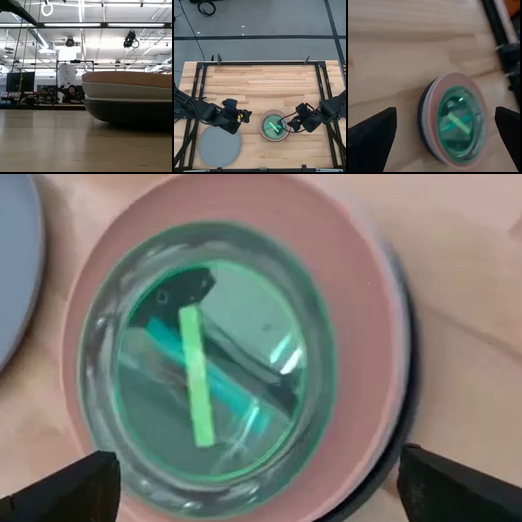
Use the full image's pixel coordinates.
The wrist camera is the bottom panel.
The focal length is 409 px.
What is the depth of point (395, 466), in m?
0.209
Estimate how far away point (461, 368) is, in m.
0.199
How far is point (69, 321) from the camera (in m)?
0.252
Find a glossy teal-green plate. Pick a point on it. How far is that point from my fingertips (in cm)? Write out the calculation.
Where the fingertips would meet: at (266, 460), depth ≈ 10.9 cm
Glossy teal-green plate: at (203, 361), depth ≈ 22.3 cm
Forward = object depth - fingertip depth = 22.3 - 10.9 = 11.4 cm
Right of the fingertips ≈ -2.3 cm
Down from the fingertips ≈ -3.4 cm
Straight-line distance = sqrt(forward^2 + right^2 + down^2) = sqrt(11.4^2 + (-2.3)^2 + (-3.4)^2) = 12.1 cm
